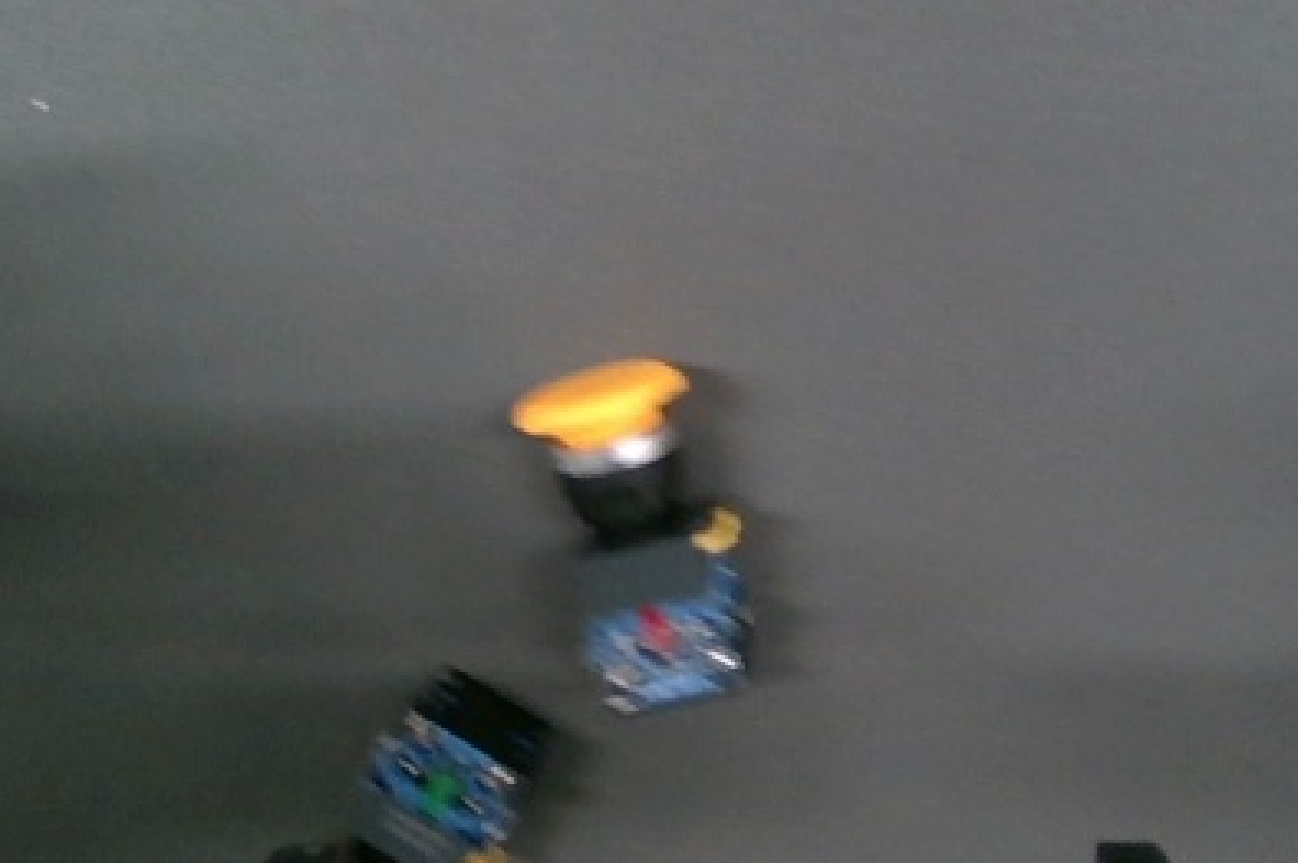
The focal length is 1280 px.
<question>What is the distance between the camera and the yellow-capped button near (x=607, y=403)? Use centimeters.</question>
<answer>29.5 cm.</answer>
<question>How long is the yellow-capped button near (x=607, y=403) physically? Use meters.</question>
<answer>It's about 0.039 m long.</answer>
